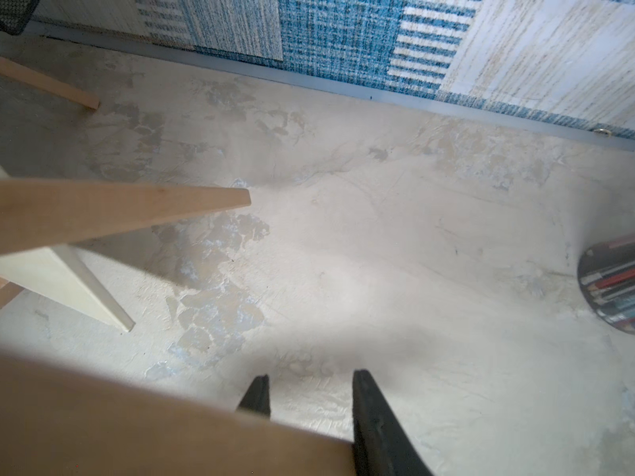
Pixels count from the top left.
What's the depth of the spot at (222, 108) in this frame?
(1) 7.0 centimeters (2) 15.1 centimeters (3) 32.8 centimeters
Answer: 3
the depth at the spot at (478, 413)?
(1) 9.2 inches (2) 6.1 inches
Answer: 1
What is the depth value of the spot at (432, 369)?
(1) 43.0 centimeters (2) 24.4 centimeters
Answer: 2
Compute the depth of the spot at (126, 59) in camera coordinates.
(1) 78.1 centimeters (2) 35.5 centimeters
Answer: 2
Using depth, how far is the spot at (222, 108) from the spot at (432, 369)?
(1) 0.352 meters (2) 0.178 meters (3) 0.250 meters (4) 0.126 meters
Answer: 1
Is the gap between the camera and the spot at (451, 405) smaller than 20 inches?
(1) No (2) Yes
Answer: 2
